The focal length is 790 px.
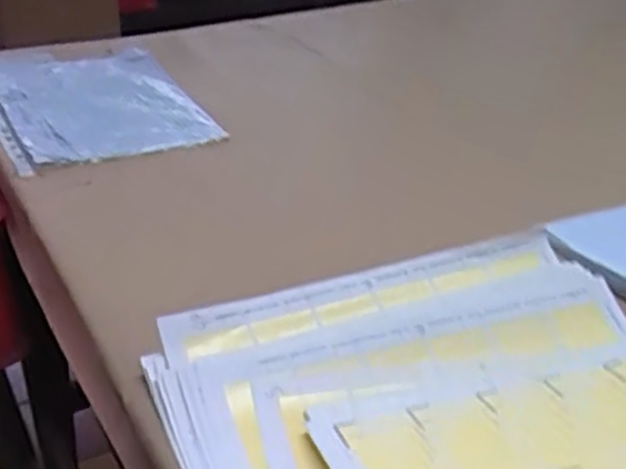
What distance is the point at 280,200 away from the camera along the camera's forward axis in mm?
1179

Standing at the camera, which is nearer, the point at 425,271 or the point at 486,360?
the point at 486,360

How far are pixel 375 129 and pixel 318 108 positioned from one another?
84 millimetres

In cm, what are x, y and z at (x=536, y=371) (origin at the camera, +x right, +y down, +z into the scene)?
(14.9, 9.1, 53.0)

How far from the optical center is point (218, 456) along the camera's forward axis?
1.536 ft

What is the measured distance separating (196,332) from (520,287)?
0.24 metres

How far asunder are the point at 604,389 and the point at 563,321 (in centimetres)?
7.4

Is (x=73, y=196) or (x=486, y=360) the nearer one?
(x=486, y=360)

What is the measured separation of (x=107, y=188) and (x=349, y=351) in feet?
1.06

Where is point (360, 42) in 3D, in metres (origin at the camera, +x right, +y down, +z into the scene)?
(0.062, -0.250, 1.033)

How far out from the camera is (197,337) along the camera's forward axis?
1.727 ft

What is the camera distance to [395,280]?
596 millimetres

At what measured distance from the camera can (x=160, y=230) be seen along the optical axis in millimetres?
725

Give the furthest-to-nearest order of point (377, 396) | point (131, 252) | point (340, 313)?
1. point (131, 252)
2. point (340, 313)
3. point (377, 396)

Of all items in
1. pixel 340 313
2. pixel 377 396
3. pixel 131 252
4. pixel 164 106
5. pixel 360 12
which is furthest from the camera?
pixel 360 12

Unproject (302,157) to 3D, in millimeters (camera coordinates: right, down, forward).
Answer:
(-14, -110, 1123)

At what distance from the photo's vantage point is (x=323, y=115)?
108.5cm

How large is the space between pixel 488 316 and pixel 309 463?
18.3cm

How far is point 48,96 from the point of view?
902 millimetres

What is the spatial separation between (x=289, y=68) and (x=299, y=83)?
26 mm

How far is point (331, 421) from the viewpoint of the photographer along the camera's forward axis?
48.0 centimetres

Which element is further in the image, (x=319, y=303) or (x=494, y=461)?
(x=319, y=303)

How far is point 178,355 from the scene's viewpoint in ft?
1.68
